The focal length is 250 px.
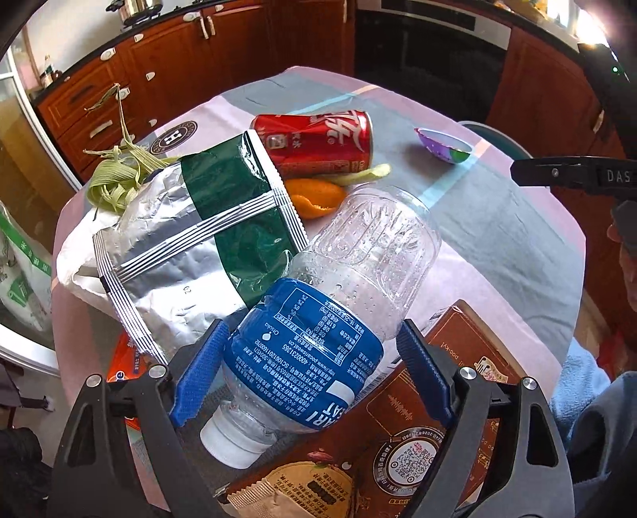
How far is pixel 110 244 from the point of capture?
0.101 metres

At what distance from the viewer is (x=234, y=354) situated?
0.086 m

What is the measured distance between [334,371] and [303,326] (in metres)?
0.020

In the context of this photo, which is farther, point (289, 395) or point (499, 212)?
point (499, 212)

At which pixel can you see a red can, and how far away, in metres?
[318, 139], 0.167 metres

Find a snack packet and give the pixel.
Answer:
(302, 486)

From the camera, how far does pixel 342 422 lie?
3.91 inches

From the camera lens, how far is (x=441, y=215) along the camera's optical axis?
0.188 metres

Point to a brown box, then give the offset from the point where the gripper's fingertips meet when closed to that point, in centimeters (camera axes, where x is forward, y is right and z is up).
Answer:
(398, 405), offset (-3.0, 4.4, -3.8)

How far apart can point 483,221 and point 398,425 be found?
0.610ft

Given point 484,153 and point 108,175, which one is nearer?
point 108,175

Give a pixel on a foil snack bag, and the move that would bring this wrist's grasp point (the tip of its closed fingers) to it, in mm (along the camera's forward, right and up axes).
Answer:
[191, 243], offset (-6, -66, 43)

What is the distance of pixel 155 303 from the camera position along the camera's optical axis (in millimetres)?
113

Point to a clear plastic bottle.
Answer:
(338, 303)

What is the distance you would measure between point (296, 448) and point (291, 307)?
7.6cm

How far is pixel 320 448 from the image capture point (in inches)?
3.66

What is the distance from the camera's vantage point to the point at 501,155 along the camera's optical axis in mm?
237

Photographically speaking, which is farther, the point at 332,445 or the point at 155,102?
the point at 155,102

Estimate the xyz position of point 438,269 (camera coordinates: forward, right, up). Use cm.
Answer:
(16.2, 9.3, -0.8)

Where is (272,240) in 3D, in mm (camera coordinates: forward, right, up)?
(147, -24, 11)

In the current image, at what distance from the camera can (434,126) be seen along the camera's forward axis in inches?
10.50

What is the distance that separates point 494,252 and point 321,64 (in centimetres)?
122.8
